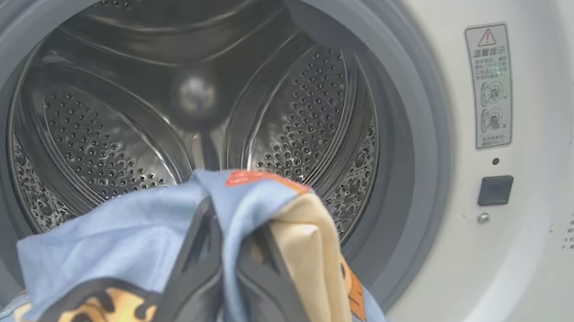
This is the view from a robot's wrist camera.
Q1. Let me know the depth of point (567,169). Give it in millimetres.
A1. Around 280mm.

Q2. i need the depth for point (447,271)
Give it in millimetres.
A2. Roughly 314mm.

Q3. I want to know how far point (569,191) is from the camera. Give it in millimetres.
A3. I'd say 286mm.

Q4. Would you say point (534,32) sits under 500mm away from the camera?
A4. yes

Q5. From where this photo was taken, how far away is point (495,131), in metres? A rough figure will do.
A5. I'd say 0.28m.

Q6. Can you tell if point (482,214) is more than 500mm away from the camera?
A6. no

